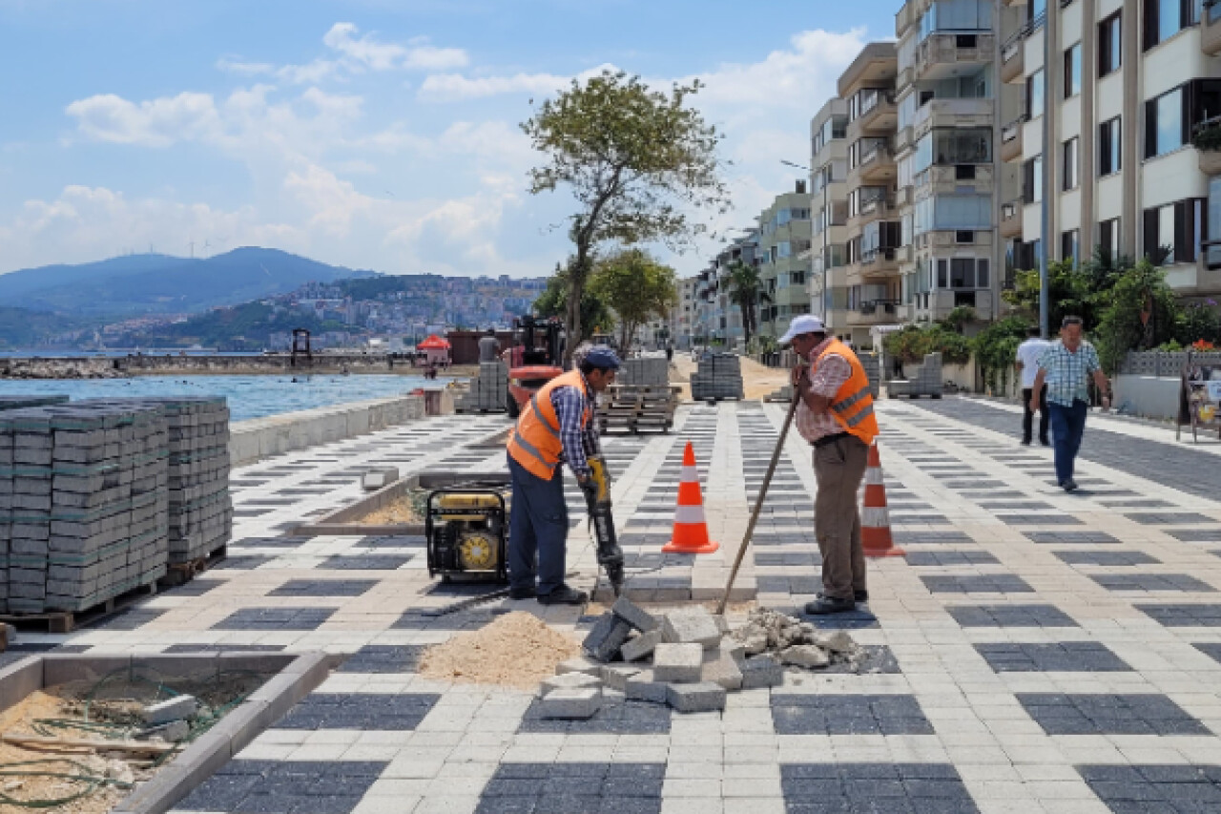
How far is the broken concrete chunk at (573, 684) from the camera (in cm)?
566.4
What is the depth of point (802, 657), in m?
6.172
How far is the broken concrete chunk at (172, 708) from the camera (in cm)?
545.7
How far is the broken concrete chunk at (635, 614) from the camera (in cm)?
616.8
